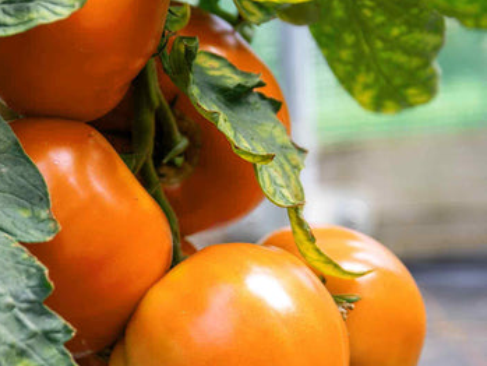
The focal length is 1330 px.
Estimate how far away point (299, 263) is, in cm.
43.3
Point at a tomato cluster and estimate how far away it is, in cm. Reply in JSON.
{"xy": [110, 247], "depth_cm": 40.8}
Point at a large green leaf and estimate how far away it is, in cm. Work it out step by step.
Location: (250, 134)
Edges: (183, 37), (348, 277)
Size in pixels = sqrt((348 - 183)^2 + (277 - 37)^2) = 291 px
Actual size: about 9.3 cm
Distance from the camera = focal length * actual size / size in pixels = 1330 * 9.3 / 291 = 42.5 cm
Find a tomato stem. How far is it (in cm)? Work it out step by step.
Location: (147, 147)
Edges: (147, 63), (173, 264)
Size in pixels = sqrt((173 - 147)^2 + (264 - 63)^2) = 203 px
Actual size: about 6.8 cm
Distance from the camera = focal length * actual size / size in pixels = 1330 * 6.8 / 203 = 44.6 cm
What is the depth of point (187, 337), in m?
0.40
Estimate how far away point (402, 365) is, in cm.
47.3
